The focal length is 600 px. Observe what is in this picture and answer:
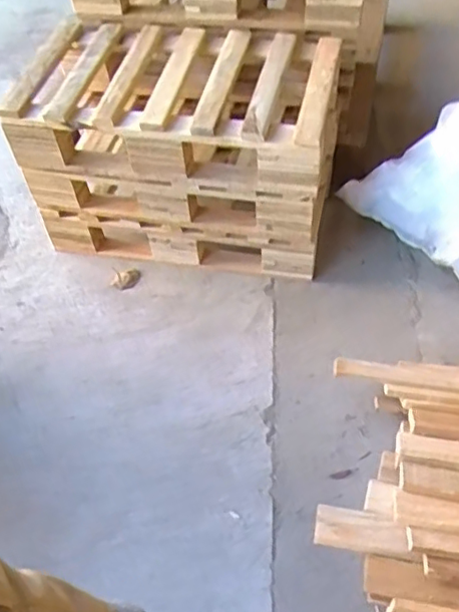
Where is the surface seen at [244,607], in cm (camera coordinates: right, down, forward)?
(2.4, 48.9, 96.0)

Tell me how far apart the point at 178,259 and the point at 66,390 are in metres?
0.432

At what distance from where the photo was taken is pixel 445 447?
994 millimetres

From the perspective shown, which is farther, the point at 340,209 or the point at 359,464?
the point at 340,209

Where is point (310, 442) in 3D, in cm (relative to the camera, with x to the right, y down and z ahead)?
(15.5, 26.3, 114.7)

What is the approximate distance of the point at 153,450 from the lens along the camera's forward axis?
1148mm

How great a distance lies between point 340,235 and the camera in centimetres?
152.1

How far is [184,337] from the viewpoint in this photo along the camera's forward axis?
1.349 meters

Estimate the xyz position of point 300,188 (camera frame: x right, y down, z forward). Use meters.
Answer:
(0.140, -0.233, 1.201)

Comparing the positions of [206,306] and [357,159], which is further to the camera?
[357,159]

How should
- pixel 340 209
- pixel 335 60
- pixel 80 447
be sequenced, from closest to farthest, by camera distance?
1. pixel 80 447
2. pixel 335 60
3. pixel 340 209

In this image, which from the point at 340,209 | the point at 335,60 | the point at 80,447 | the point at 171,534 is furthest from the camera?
the point at 340,209

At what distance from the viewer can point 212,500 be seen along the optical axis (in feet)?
3.548

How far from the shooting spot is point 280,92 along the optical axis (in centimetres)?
128.6

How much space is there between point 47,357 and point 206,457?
44.1 centimetres

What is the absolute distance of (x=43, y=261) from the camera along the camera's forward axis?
1.555 meters

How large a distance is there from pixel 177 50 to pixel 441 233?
0.726 m

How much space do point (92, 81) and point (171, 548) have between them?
108.0cm

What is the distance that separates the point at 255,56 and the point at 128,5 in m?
0.475

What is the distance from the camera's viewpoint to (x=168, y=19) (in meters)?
1.558

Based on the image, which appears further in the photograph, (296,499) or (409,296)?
(409,296)

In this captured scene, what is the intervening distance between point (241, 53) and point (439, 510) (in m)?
1.076

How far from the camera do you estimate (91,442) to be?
1.164m
